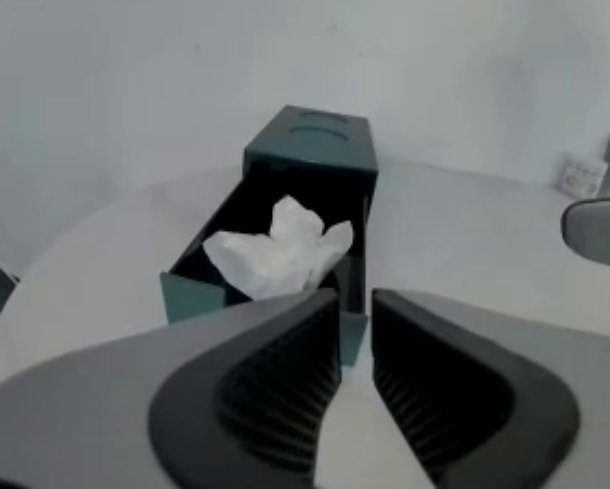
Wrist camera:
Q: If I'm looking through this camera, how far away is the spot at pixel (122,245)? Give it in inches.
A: 11.9 inches
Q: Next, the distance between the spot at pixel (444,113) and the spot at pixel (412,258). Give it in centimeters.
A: 30.9 centimeters
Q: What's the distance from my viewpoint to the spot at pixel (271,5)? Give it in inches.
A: 17.0 inches
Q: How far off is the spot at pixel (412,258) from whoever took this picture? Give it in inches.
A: 13.2 inches
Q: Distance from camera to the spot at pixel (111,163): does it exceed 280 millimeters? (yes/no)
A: yes
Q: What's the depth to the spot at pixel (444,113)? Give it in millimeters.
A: 492 millimeters
